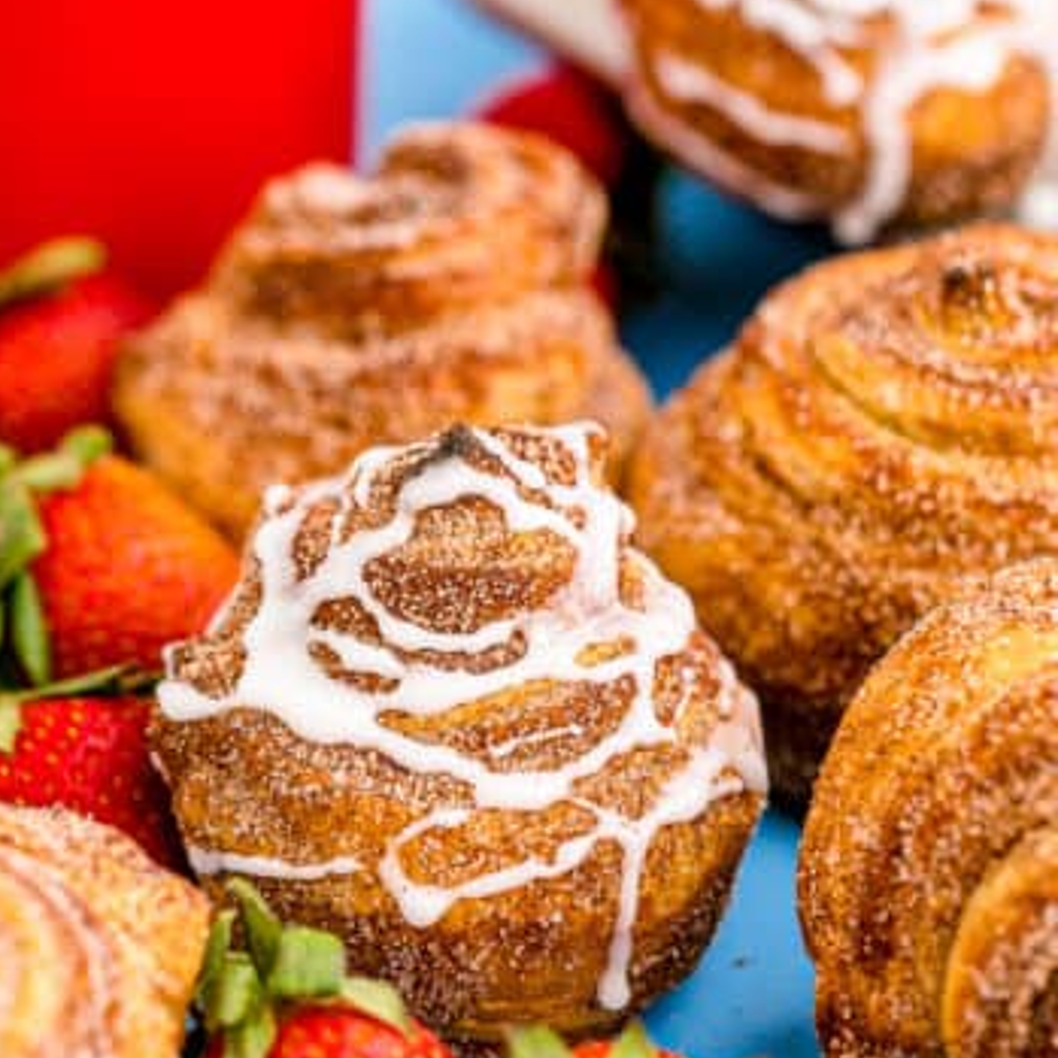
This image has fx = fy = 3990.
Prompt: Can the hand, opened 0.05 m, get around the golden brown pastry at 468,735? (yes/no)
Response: No

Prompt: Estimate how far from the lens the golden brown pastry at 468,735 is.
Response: Around 0.480 m

